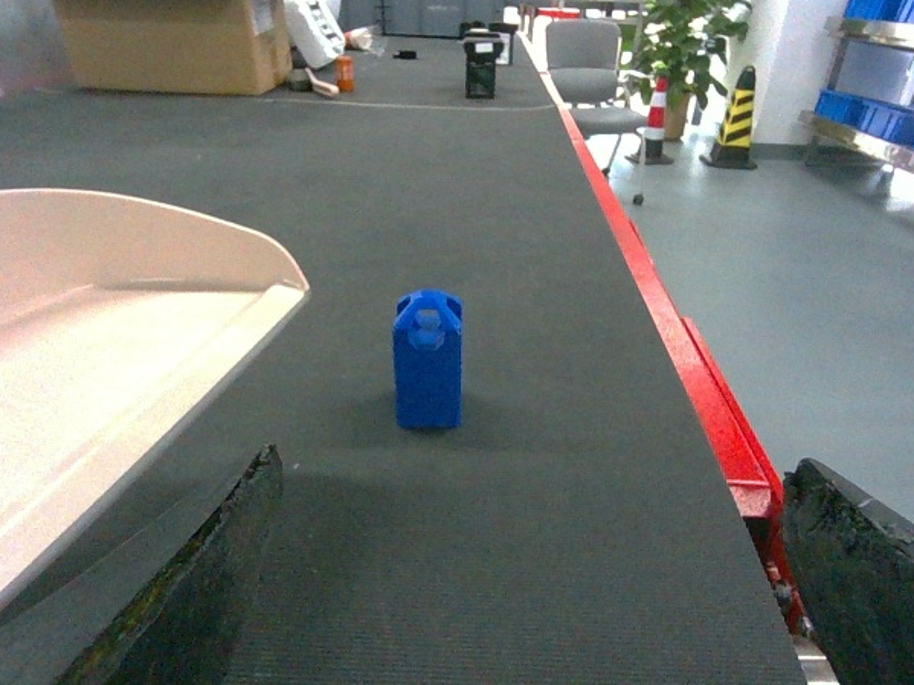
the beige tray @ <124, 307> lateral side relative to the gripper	left
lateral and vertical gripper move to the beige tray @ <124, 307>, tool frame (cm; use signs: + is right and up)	-20.8, -8.8
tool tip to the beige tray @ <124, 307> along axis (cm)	21.5
